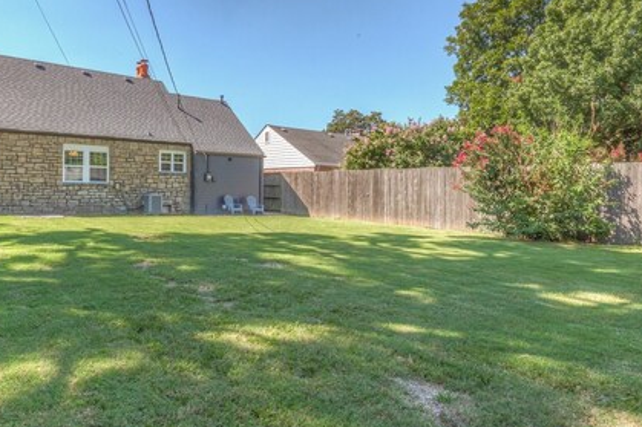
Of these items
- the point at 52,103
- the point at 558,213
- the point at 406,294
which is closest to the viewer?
the point at 406,294

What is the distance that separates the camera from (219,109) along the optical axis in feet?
62.6

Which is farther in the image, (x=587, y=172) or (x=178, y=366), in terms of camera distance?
(x=587, y=172)

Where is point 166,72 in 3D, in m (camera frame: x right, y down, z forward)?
(-4.10, -3.73, 11.45)

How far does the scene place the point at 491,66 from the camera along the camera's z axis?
20.0 m

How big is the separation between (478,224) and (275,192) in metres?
9.61

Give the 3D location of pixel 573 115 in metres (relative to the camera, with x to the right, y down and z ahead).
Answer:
(7.54, -3.01, 14.53)

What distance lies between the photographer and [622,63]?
1320cm

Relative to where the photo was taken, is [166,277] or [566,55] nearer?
[166,277]

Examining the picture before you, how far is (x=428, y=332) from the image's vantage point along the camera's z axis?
323 cm

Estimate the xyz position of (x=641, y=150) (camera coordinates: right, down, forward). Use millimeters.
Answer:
(9986, -2033, 15459)

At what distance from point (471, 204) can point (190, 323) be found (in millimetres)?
9758

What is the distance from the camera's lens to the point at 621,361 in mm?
2870

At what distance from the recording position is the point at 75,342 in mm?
2631

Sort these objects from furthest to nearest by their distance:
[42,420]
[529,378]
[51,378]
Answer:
[529,378], [51,378], [42,420]

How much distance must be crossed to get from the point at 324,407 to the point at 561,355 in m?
1.62

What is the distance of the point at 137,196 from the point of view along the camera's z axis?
15.1 metres

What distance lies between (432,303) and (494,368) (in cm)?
136

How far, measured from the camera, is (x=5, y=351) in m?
2.43

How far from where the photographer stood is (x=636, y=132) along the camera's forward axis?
1509 centimetres

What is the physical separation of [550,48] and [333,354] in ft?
50.6

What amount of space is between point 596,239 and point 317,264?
6883 mm
